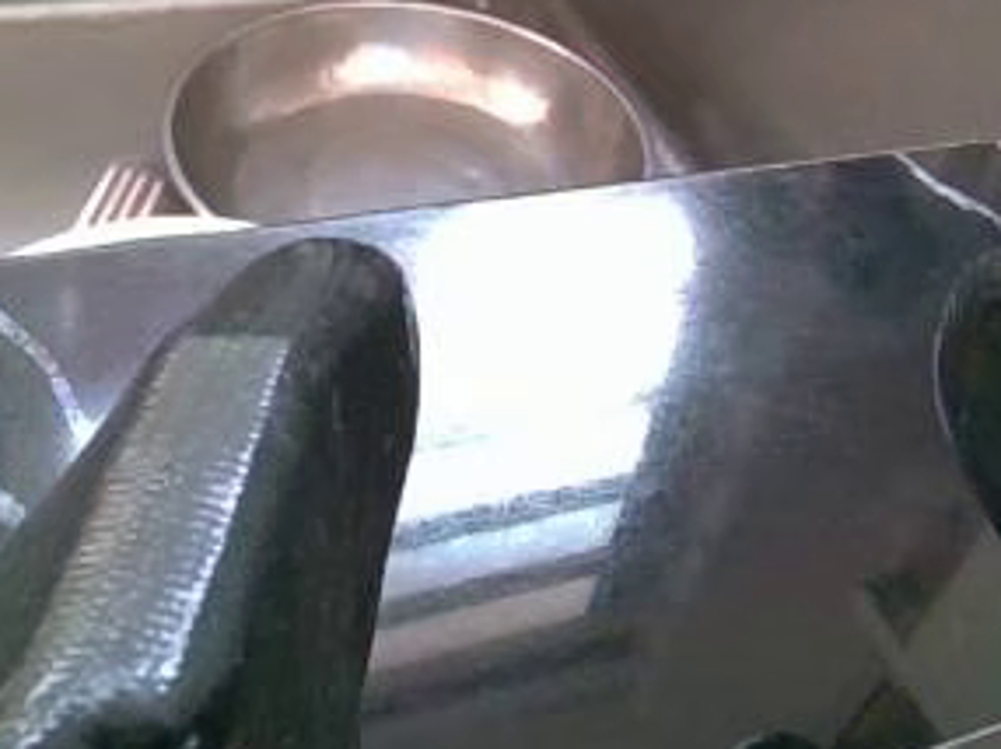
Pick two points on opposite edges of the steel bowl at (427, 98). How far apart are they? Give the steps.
Actual size ≈ 16.9 cm
Edges: (164, 130), (606, 77)
Apparent size = √((606 - 164)² + (130 - 77)²) = 445 px
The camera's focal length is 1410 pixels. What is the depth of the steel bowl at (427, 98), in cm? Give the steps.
Depth = focal length × actual size / apparent size = 1410 × 16.9 / 445 = 53.5 cm
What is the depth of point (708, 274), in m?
0.167
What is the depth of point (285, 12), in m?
0.550
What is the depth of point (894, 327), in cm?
16.6
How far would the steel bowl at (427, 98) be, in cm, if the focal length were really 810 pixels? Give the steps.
Depth = focal length × actual size / apparent size = 810 × 16.9 / 445 = 30.8 cm
